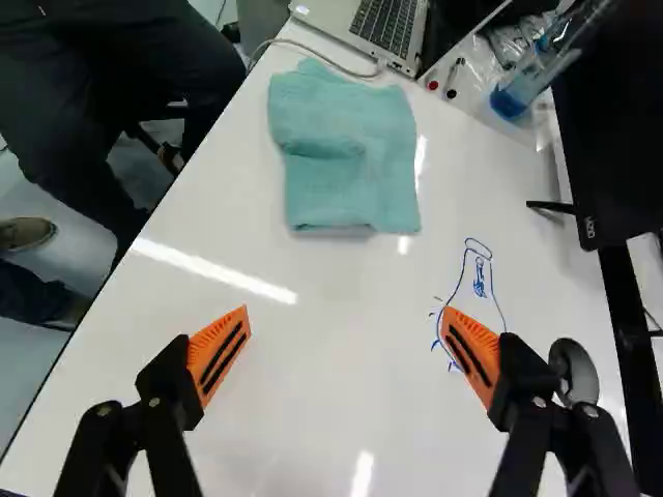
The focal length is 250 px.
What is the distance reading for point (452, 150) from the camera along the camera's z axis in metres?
0.383

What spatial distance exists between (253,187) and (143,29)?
53.3cm

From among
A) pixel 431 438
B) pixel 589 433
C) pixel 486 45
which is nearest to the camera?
pixel 589 433

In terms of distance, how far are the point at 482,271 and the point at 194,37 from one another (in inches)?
27.19

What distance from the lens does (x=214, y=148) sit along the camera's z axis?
26.2 centimetres

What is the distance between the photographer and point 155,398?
0.102 m

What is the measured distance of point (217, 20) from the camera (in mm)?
1374

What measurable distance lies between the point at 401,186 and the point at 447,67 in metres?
0.332

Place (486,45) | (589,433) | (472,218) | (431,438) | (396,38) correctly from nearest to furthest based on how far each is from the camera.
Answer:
1. (589,433)
2. (431,438)
3. (472,218)
4. (396,38)
5. (486,45)

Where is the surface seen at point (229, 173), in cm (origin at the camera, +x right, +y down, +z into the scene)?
(-11.7, -8.7, 25.7)

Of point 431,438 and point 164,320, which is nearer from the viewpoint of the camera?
point 164,320

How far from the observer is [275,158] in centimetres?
27.9

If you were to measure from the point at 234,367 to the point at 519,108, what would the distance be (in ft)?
1.980

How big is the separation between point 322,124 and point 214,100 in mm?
408

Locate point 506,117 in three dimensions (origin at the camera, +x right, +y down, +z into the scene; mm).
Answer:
(312, -267, 468)

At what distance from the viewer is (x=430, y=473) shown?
0.706ft

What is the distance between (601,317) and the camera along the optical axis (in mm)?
357

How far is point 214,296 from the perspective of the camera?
0.213 metres

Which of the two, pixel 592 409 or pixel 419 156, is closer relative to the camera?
pixel 592 409

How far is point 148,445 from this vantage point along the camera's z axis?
8.8 cm

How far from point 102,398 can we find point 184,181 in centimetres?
18.7

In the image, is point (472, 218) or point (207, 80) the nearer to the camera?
point (472, 218)

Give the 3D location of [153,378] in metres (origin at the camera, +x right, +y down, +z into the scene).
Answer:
(-0.083, 0.053, 0.108)
